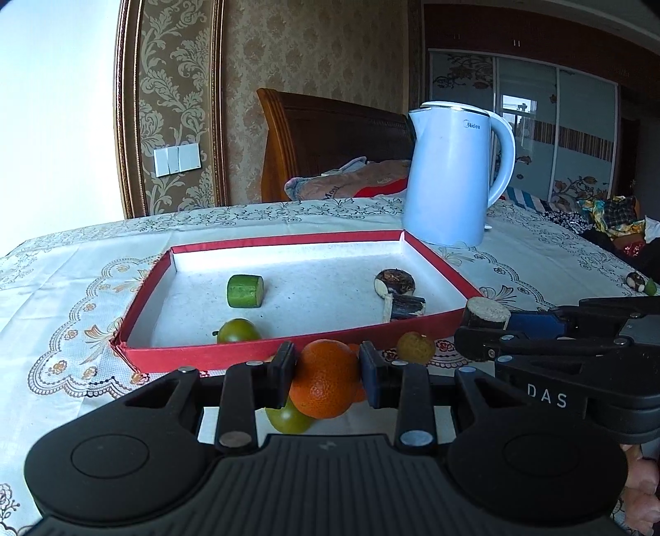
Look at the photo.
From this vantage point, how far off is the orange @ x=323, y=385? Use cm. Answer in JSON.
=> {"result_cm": 12.9}
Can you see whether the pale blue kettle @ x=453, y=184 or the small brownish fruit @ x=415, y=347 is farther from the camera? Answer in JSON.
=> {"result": "pale blue kettle"}
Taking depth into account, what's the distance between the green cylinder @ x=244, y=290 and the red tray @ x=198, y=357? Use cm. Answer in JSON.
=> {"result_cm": 9.3}
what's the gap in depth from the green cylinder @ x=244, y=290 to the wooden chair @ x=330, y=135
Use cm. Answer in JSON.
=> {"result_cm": 120.1}
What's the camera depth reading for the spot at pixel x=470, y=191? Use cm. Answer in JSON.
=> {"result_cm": 44.8}
